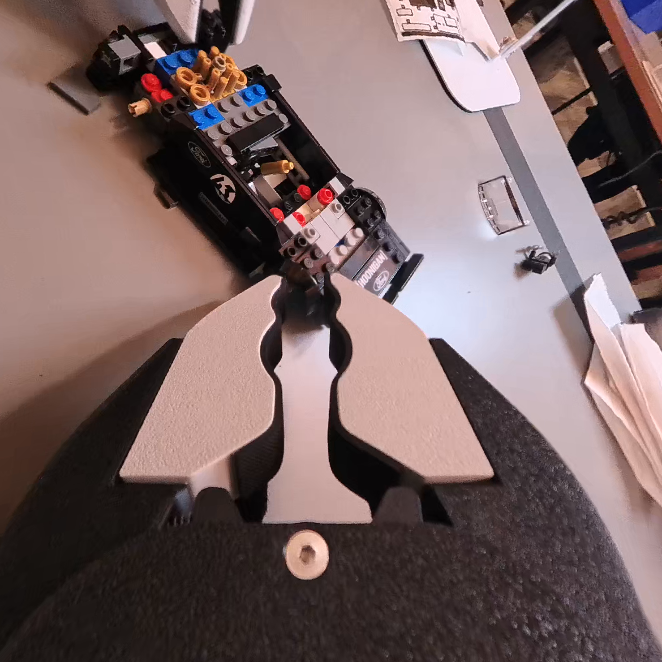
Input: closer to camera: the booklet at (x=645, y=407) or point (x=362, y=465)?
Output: Point (x=362, y=465) is closest.
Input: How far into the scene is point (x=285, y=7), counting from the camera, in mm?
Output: Approximately 215 mm.
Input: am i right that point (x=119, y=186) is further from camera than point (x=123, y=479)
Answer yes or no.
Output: yes
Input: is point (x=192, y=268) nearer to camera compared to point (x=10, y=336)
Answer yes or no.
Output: no
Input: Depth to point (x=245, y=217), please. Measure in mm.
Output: The depth is 146 mm.
